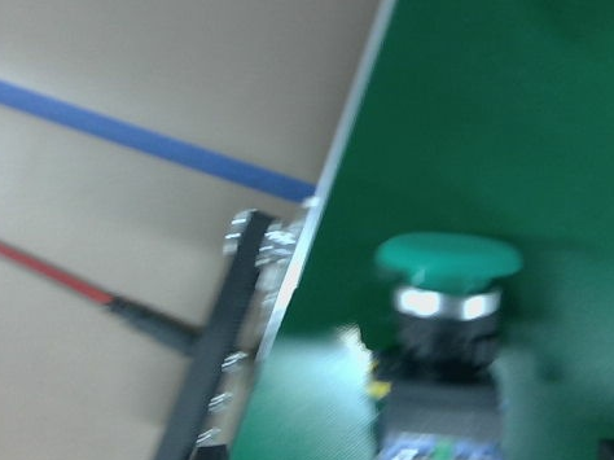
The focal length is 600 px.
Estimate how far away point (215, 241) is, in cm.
26.0
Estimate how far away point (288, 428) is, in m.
0.193
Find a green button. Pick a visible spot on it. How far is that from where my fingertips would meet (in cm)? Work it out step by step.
Where the fingertips would meet: at (407, 456), depth: about 16.0 cm
Green button: at (437, 261), depth: about 17.3 cm
Forward = object depth - fingertip depth = 17.3 - 16.0 = 1.3 cm
Right of the fingertips: about 1.0 cm
Down from the fingertips: about -5.2 cm
Distance = sqrt(forward^2 + right^2 + down^2) = sqrt(1.3^2 + 1.0^2 + (-5.2)^2) = 5.5 cm
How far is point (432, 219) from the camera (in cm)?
18.4
